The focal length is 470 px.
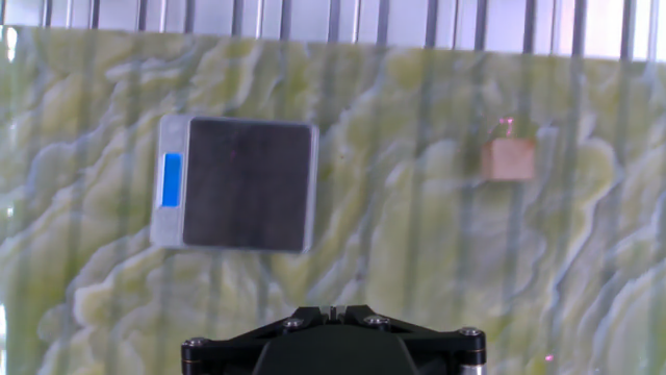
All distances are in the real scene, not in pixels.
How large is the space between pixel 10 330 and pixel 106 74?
0.752 feet

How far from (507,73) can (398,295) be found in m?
0.20

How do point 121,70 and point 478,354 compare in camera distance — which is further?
point 121,70

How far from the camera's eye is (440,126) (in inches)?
15.28

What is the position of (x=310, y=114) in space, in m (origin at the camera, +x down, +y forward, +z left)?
(-0.066, 0.389, 0.022)

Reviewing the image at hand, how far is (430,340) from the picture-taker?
0.13 metres

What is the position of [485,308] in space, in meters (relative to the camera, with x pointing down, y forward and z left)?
(0.094, 0.388, -0.122)

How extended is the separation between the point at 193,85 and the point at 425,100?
7.58 inches

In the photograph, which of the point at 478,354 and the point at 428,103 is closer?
the point at 478,354

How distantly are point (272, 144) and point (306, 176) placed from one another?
3.7 cm

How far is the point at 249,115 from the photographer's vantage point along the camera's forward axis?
390mm

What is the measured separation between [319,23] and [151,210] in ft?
0.69

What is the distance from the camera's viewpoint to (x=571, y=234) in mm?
387

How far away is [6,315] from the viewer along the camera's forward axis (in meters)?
0.39

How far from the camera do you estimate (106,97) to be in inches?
15.44

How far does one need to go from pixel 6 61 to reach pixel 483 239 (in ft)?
1.39

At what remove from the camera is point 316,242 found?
0.39 metres

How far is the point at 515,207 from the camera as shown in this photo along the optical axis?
387 millimetres

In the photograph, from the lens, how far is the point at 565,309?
387 mm

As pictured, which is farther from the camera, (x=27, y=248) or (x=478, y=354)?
(x=27, y=248)

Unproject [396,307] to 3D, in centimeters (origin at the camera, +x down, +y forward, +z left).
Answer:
(9.4, 38.9, -4.9)
